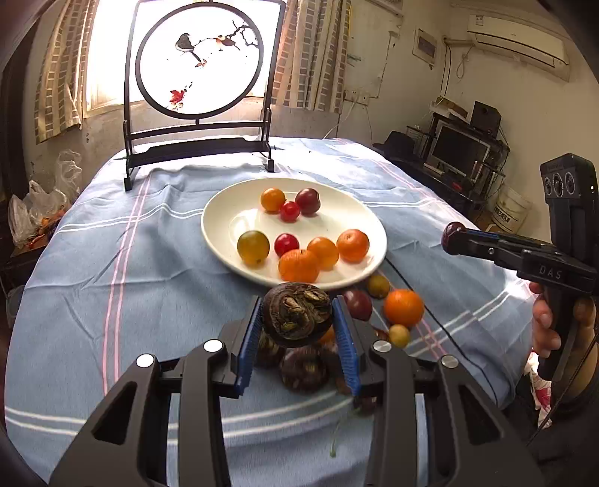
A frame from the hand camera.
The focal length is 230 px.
Report the point-to-point distance between the blue striped cloth at <112, 243> and the black-framed round painted screen at <198, 63>.
Answer:
41.4 centimetres
Report the point-to-point distance between the point at <306, 238> and the monitor at <456, 148>.
Answer:
158.0 centimetres
Report the point-to-point distance between the dark plum at <307, 200> and the white plate at <224, 209>.
Answer:
12.8 centimetres
Report the point-to-point distance between the point at <388, 220> and the point at <380, 249>.
Answer:
15.7 centimetres
Report the point-to-point distance between the point at <239, 423> and the point at <189, 361>.
Answer:
12.0 centimetres
Report the point-to-point distance between the point at <161, 183> and the point at <415, 273>.
Answer:
48.3 centimetres
